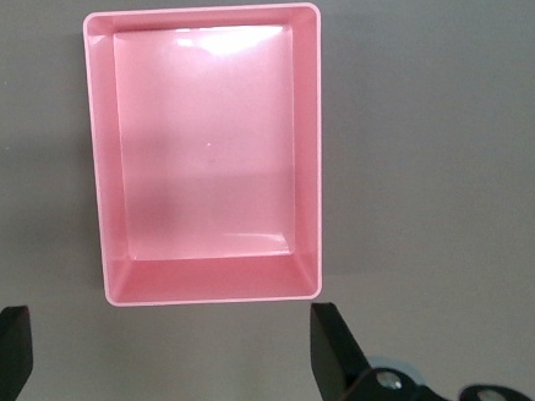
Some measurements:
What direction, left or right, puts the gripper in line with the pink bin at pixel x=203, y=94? Going by the photo, right.
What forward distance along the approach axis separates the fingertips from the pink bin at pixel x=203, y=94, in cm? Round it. Approx. 44 cm.
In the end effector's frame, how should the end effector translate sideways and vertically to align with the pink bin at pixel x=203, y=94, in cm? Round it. Move the gripper 2 cm right and 7 cm up.
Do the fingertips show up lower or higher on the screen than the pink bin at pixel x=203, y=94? The fingertips are lower in the picture.
